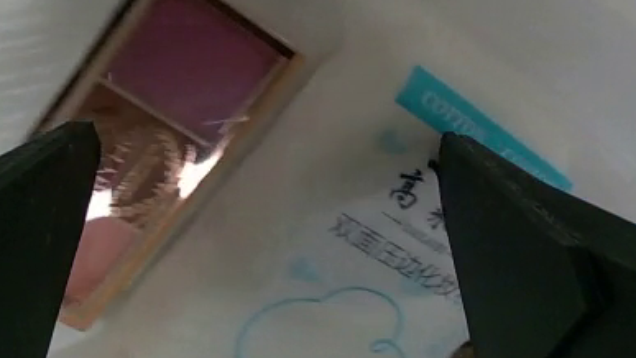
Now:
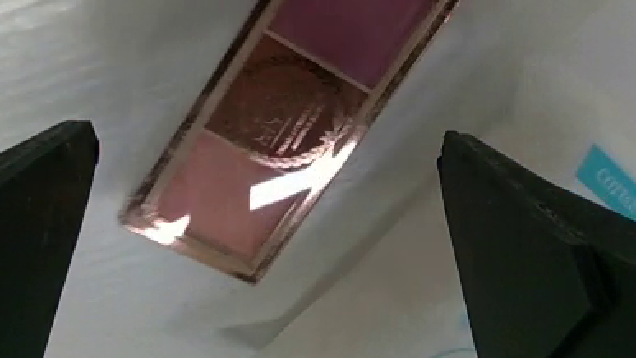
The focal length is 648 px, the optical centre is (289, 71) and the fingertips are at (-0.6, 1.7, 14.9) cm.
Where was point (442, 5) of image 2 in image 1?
[281, 65]
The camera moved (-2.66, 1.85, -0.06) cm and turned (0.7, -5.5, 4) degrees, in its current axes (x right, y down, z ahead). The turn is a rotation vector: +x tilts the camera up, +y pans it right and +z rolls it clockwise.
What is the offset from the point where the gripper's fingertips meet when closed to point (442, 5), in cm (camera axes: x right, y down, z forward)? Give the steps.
Same point in image 1: (281, 65)
Lens distortion: small
Without the rotation = (281, 65) rotated by (-0.7, 5.5, -4) degrees = (343, 71)
Parallax in x = 343 − 442 = -99 px
Pixels from centre = 343 − 289 = 54 px
Depth = (focal length × move right − pixels from centre × move ahead) / parallax = (648 × (-2.66) − 54 × (-0.06)) / (-99) = (-1723.68 − (-3.24)) / (-99) = -1720.44 / (-99) = 17.4 cm
Right of the camera = (x − centre x) × depth / focal length = (442 − 289) × 17.4 / 648 = 4.1 cm
Down from the camera = (y − centre y) × depth / focal length = (5 − 71) × 17.4 / 648 = -1.8 cm
Offset = (right, down, depth) − fingertips = (4.1, -1.8, 17.4) − (-0.6, 1.7, 14.9) = (4.7, -3.5, 2.5) cm
Would the fingertips close on that exact spot? no
